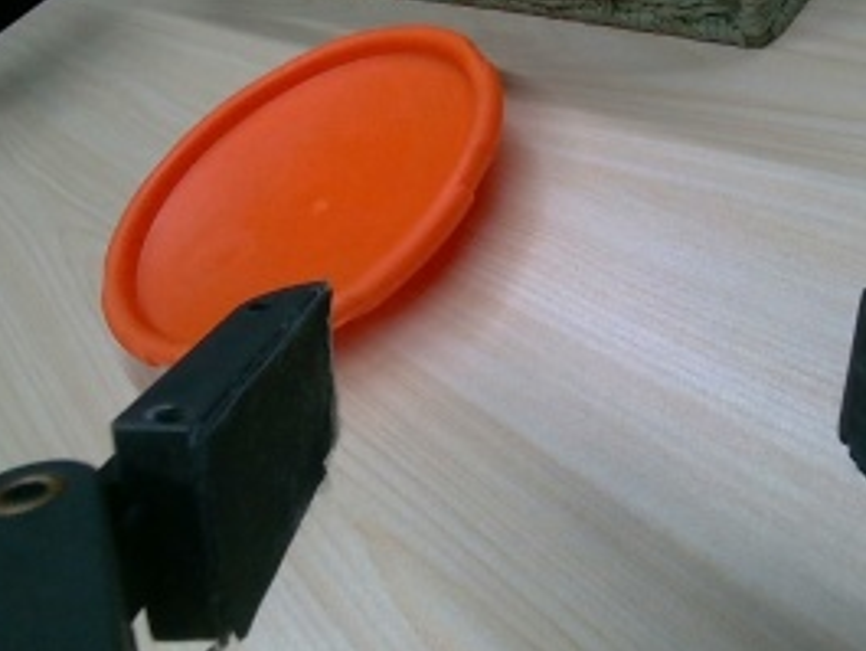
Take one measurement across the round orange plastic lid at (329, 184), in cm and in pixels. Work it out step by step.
Real span ~ 14.3 cm
Endpoints: (111, 330), (494, 74)
Span in pixels = sqrt((494 - 111)**2 + (330 - 74)**2) = 461 px
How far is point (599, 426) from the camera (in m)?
0.16
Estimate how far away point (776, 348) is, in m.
0.16
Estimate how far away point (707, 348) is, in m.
0.17
